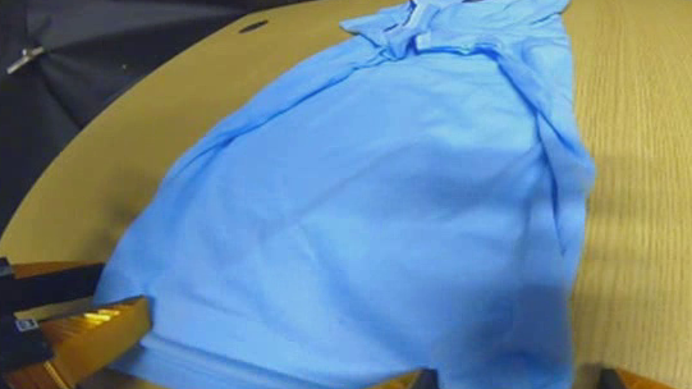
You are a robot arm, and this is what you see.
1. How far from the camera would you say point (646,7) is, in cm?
36.1 cm
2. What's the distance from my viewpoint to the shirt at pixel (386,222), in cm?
21.7 cm
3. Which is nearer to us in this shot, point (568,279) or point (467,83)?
Point (568,279)
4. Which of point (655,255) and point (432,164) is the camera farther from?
Point (432,164)
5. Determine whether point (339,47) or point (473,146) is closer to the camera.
Point (473,146)
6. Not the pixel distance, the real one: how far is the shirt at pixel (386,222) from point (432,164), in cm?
5.6 cm
